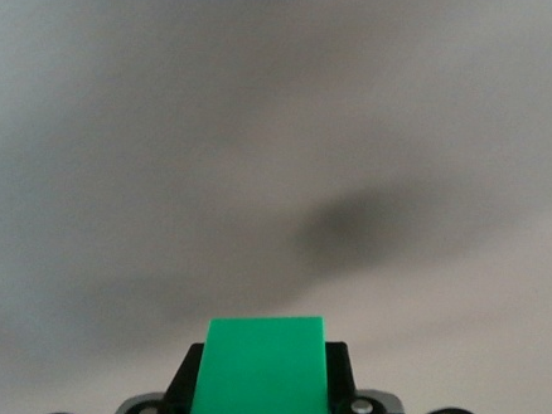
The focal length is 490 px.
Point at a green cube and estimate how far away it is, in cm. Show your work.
Location: (265, 386)
Edge pixels: (192, 403), (328, 403)
Span in the image = 328 - 192 = 136 px
Real span ≈ 3.4 cm
Depth = focal length * real span / span in the image = 490 * 3.4 / 136 = 12.2 cm
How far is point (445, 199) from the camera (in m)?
0.176
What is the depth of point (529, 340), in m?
0.229
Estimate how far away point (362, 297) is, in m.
0.208
